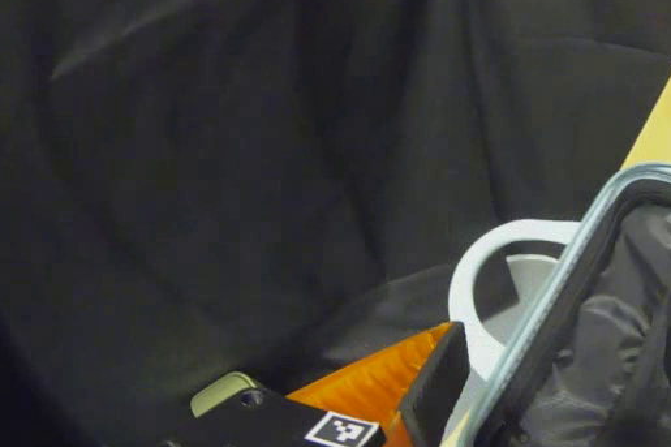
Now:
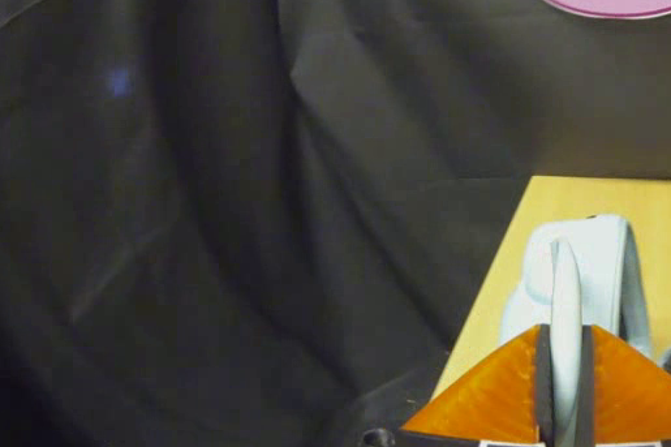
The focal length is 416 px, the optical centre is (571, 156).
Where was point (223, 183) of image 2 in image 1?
out of view
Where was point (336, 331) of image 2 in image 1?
[395, 193]
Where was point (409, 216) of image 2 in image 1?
[528, 78]
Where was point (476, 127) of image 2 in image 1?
out of view
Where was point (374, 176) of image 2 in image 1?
[509, 21]
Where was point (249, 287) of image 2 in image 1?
[318, 107]
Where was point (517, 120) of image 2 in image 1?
out of view
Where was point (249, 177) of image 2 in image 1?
out of view
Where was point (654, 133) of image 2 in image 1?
out of view
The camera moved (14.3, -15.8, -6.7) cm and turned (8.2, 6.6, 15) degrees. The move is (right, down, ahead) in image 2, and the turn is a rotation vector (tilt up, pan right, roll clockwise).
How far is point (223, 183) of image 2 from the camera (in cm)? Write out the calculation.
Same point in image 1: out of view, so can't triangulate
Depth by eye: about 46.1 cm
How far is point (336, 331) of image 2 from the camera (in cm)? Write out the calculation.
Same point in image 1: (395, 193)
Lens distortion: too large to triangulate
Depth by eye: about 70.5 cm
